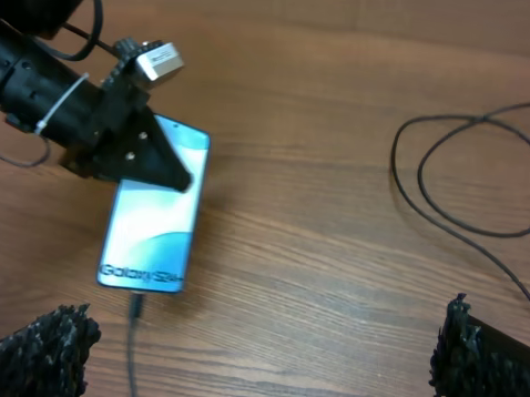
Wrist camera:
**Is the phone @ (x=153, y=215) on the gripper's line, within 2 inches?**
No.

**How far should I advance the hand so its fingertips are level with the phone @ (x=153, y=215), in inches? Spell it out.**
Eight inches.

